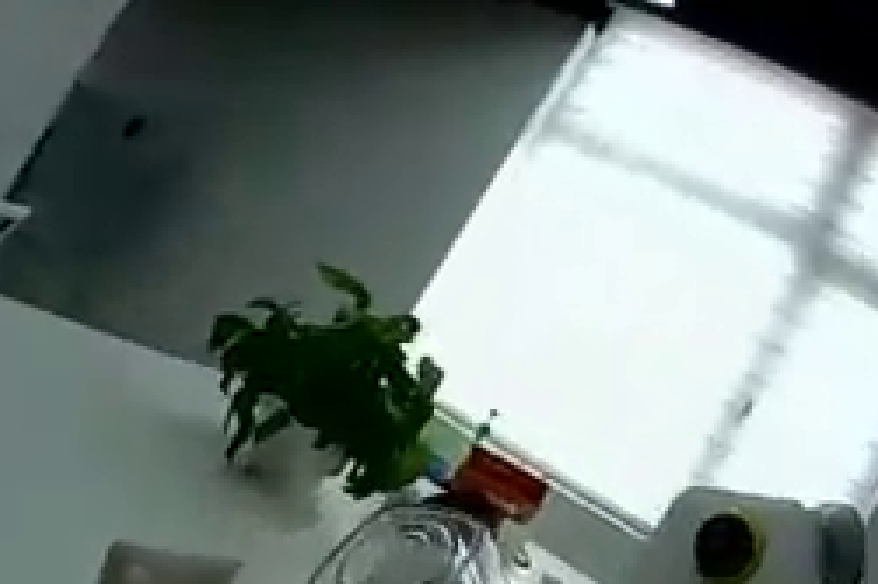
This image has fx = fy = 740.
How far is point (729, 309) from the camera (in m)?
2.460
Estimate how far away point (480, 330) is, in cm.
270.8
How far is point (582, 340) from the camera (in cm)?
259.6
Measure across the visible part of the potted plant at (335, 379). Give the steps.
True size ~ 34.3 cm
Endpoints: (217, 359), (431, 396)
Apparent size = sqrt((431 - 217)**2 + (396 - 359)**2) = 217 px
